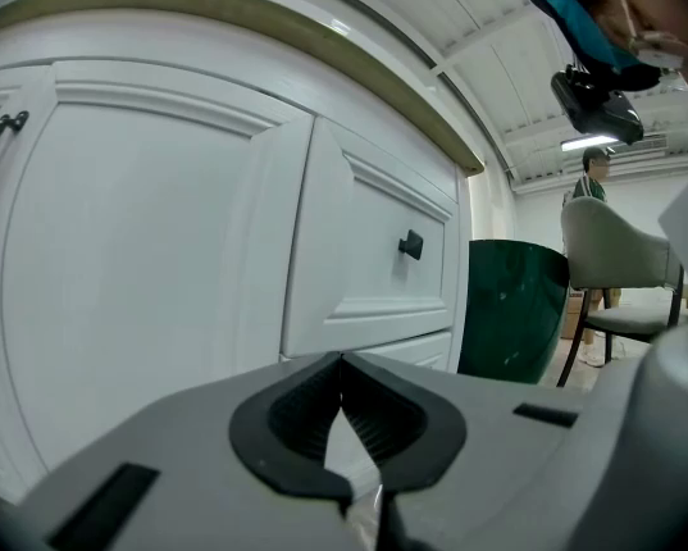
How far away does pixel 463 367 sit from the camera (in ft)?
2.769

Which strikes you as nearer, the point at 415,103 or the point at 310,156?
the point at 310,156

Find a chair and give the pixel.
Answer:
(619, 262)

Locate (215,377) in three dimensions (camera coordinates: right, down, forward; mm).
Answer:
(-94, 77, 120)

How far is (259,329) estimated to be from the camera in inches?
5.36

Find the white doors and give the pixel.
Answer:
[149, 295]

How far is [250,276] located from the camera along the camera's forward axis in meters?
0.132

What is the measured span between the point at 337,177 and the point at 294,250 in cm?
8.2

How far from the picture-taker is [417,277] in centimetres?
25.4

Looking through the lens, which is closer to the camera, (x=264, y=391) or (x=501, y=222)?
(x=264, y=391)

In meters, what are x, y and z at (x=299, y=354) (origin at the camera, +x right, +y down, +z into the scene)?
(-0.037, 0.066, 0.155)

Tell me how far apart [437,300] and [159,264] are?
32.6 centimetres

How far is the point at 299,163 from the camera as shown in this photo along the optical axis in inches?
5.76

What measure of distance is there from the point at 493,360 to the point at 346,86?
1.089 meters

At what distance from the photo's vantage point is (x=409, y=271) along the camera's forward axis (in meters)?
0.244

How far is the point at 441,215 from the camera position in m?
0.280

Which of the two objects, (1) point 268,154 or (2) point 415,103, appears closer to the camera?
(1) point 268,154

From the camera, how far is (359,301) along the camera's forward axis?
0.193 m

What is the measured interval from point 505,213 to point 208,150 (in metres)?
3.845
